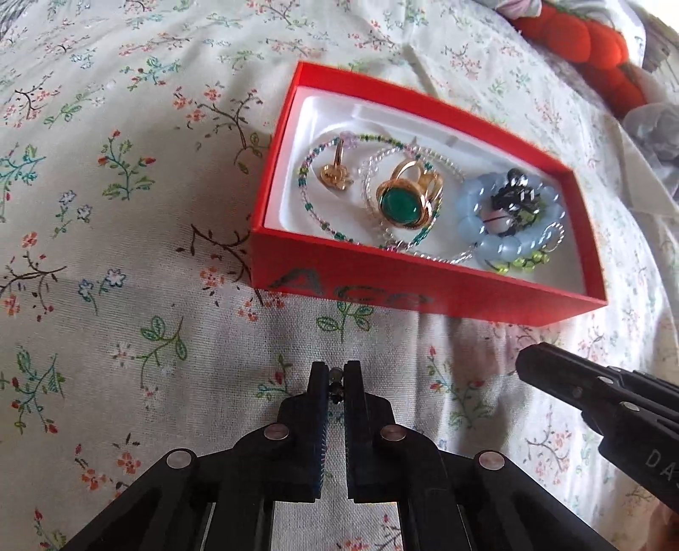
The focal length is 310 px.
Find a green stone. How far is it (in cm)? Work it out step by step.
Position in the image: (399, 205)
Endpoints: (380, 199), (420, 212)
Size in the image = sqrt((420 - 380)^2 + (212 - 199)^2) = 42 px
Actual size ≈ 1.6 cm
Depth = focal length * actual size / size in the image = 310 * 1.6 / 42 = 11.8 cm
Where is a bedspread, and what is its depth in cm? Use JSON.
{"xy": [140, 345], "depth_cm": 10.7}
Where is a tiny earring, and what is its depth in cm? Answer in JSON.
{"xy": [333, 175], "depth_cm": 12.5}
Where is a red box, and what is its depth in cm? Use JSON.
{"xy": [288, 262], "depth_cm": 10.4}
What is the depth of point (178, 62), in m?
0.15
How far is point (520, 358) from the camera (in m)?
0.13
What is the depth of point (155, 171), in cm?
12.9
